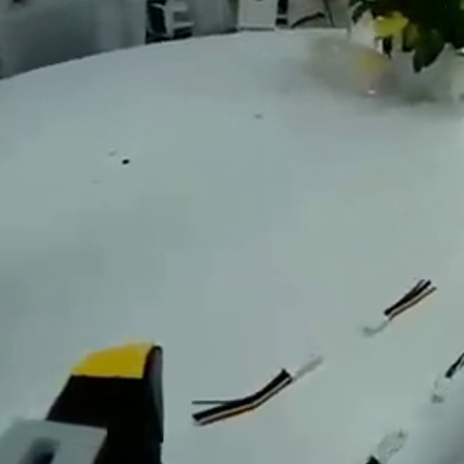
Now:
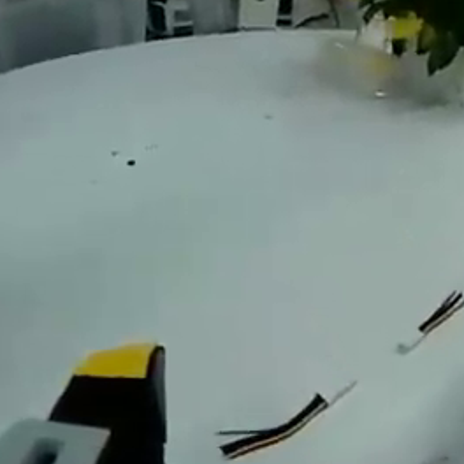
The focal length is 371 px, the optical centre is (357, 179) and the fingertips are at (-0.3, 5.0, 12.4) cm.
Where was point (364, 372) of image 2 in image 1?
[329, 349]
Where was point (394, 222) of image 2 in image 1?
[374, 214]
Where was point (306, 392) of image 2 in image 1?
[274, 368]
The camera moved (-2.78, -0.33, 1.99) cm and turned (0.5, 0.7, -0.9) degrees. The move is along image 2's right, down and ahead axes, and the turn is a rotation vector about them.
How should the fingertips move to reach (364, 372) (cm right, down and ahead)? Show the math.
Match in image 1: (329, 349)
Lens distortion: too large to triangulate
Depth ≈ 21.4 cm
Right of the camera ≈ 0.4 cm
Down from the camera ≈ 12.4 cm
From the fingertips = (right, down, depth) - fingertips = (0.4, 12.4, 21.4) - (-0.3, 5.0, 12.4) = (0.7, 7.4, 9.0) cm
Is that point where the fingertips would close? no
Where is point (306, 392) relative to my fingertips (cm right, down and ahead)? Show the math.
Match in image 1: (274, 368)
Lens distortion: too large to triangulate
Depth ≈ 19.4 cm
Right of the camera ≈ -3.1 cm
Down from the camera ≈ 12.8 cm
From the fingertips = (right, down, depth) - fingertips = (-3.1, 12.8, 19.4) - (-0.3, 5.0, 12.4) = (-2.8, 7.8, 7.0) cm
Is that point where the fingertips would close? no
